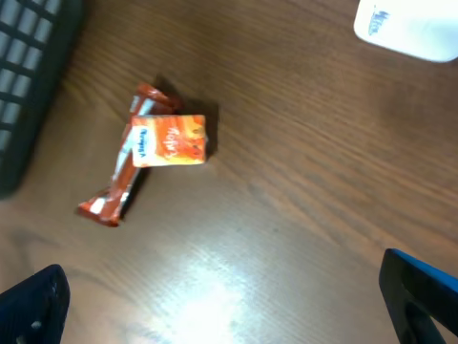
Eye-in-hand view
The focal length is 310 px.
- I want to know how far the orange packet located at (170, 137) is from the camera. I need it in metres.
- Depth: 0.313 m.
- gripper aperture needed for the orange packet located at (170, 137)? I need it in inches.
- The orange packet located at (170, 137): about 1.9 in.
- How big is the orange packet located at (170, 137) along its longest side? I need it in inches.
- I'd say 2.9 in.
